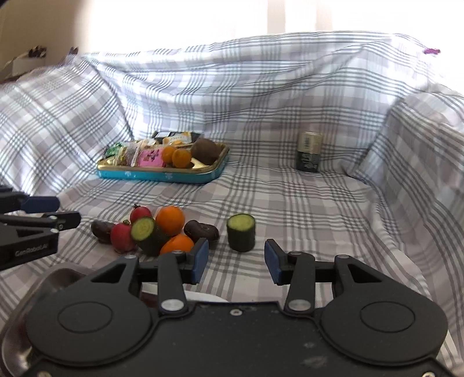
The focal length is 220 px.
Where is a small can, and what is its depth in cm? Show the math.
Location: (308, 148)
Edges: (296, 150), (320, 153)
Span in pixels = √((320 - 296)² + (153 - 150)²) = 24 px
Real span ≈ 5.7 cm
Distance = focal length · real span / span in pixels = 220 · 5.7 / 24 = 52.2 cm
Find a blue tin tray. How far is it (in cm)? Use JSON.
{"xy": [200, 173], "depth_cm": 40.5}
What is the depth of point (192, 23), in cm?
47.8
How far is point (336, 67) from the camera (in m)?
0.414
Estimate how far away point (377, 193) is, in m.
0.373
